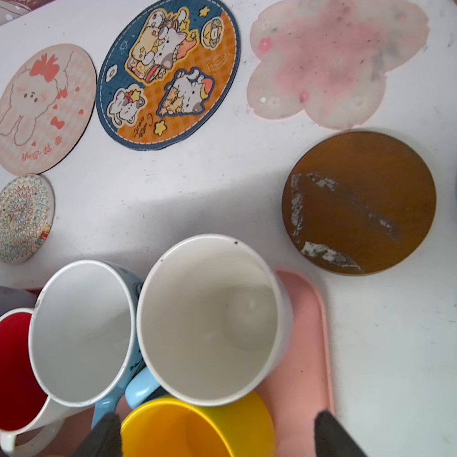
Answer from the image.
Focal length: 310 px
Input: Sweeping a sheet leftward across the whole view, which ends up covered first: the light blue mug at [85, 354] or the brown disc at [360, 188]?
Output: the brown disc
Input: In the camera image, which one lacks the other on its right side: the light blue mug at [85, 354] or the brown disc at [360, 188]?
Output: the brown disc
